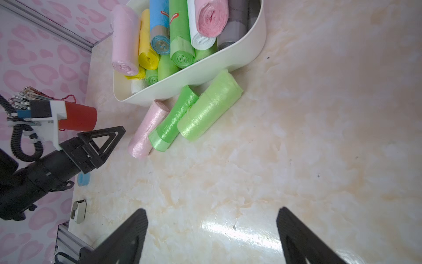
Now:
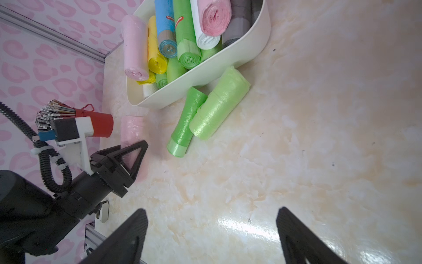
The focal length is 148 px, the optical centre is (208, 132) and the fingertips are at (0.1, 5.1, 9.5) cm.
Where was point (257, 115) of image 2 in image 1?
[248, 121]
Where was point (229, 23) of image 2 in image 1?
[226, 26]
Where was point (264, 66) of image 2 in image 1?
[257, 73]
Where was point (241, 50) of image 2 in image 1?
[236, 54]
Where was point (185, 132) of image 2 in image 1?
[171, 129]
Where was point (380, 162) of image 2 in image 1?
[361, 176]
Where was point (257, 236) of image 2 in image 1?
[241, 244]
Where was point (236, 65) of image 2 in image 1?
[230, 69]
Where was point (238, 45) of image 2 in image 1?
[232, 49]
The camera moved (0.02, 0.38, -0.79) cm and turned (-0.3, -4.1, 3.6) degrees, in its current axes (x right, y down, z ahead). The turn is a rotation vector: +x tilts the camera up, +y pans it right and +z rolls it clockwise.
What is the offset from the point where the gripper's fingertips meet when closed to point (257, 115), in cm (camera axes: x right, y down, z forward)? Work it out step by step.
Match in image 1: (248, 121)
Lens distortion: small
With the camera's turn undone = (248, 121) rotated by (0.3, 4.1, -3.6) degrees = (259, 117)
Shift in x = 259 − 257 = 2 px, too small to triangulate
Depth ≈ 27.4 cm
Right of the camera ≈ 9.1 cm
Down from the camera ≈ -3.0 cm
From the fingertips = (right, down, depth) − fingertips = (9.1, -3.0, 27.4) − (0.1, 5.1, 9.5) = (9.0, -8.1, 17.9) cm
Between the fingers? no
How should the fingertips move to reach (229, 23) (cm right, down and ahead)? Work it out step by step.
Match in image 1: (226, 26)
Lens distortion: small
With the camera's turn undone = (226, 26) rotated by (0.3, 4.1, -3.6) degrees = (230, 23)
Shift in x = 230 − 229 = 1 px, too small to triangulate
Depth ≈ 22.8 cm
Right of the camera ≈ 3.2 cm
Down from the camera ≈ -15.6 cm
From the fingertips = (right, down, depth) − fingertips = (3.2, -15.6, 22.8) − (0.1, 5.1, 9.5) = (3.1, -20.7, 13.3) cm
Between the fingers? no
